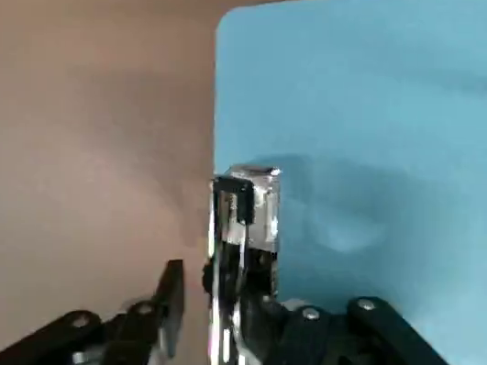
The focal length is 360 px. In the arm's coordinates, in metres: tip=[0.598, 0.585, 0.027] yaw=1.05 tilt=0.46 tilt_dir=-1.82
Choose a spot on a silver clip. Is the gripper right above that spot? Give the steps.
Silver clip: pixel (245, 205)
Where the gripper would land: (222, 260)
Gap right in the picture ~ 0.025 m
Gap up in the picture ~ 0.044 m
Picture right, in the arm's axes = (cos(yaw), sin(yaw)) = (cos(1.05), sin(1.05)) = (0.498, 0.867)
Picture up, in the arm's axes = (-sin(yaw), cos(yaw)) = (-0.867, 0.498)
Move = gap right * picture right + gap up * picture up = 0.025 * (0.498, 0.867) + 0.044 * (-0.867, 0.498) = (-0.026, 0.044) m
Goal = tip + move = (0.598, 0.585) + (-0.026, 0.044) = (0.572, 0.629) m
Distance to move = sqrt((-0.026)**2 + 0.044**2) = 0.051 m
Lined up (within 0.02 m)? 0.051 >= 0.02, so no
